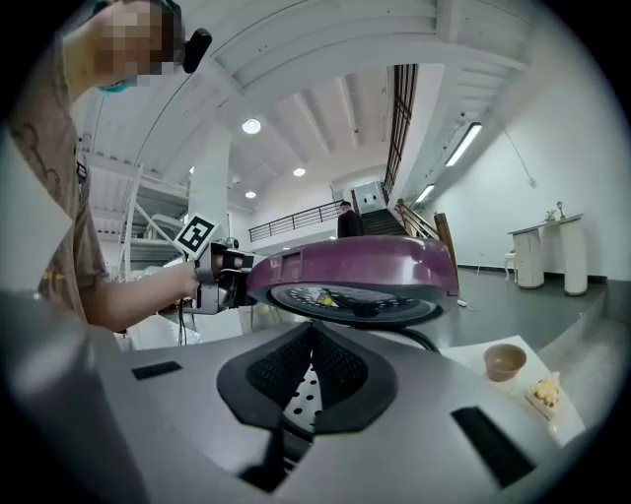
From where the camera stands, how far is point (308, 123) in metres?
4.779

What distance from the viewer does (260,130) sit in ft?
14.865

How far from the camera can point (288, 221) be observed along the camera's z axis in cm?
761.3

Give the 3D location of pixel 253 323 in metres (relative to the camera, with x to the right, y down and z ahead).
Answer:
(-1.137, 1.359, 2.470)

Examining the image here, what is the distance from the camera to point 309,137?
216.21 inches

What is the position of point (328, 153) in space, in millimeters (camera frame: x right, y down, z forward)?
(665, -4870, 6689)

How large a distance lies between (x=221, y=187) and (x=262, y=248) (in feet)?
23.925

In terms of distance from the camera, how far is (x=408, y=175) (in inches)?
109.14

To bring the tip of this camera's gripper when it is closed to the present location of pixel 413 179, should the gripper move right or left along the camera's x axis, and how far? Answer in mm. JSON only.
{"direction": "right", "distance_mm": 2323}

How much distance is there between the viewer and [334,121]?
490.9 cm

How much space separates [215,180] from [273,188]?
7.524 metres

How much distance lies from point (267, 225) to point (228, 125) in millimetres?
7079

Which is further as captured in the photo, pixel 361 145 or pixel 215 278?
pixel 361 145

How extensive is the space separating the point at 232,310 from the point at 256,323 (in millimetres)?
1742

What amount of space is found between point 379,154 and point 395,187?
3.563 metres

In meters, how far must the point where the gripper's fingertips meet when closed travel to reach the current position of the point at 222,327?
1.190

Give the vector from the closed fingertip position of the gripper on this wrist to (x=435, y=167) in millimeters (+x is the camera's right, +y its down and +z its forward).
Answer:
(2874, -2023, 2619)

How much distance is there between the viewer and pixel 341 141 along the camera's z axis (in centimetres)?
606.2

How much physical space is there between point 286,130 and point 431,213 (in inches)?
245.14

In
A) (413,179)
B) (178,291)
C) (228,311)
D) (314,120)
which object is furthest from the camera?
(314,120)

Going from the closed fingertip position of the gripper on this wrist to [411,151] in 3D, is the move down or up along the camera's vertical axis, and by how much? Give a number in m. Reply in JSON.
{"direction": "up", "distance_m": 1.880}

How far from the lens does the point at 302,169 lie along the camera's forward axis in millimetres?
6011

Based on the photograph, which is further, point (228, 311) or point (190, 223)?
point (228, 311)

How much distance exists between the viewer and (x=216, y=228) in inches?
7.91

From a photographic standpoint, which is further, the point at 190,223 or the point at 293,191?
the point at 293,191

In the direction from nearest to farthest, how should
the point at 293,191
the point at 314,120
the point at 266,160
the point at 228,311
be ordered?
the point at 228,311 → the point at 314,120 → the point at 266,160 → the point at 293,191

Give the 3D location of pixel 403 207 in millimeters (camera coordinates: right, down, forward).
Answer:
(2532, -1229, 3829)
